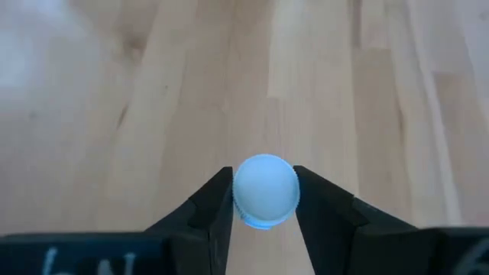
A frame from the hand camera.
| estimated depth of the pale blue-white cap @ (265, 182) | 0.095 meters |
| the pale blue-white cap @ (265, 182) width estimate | 0.026 meters |
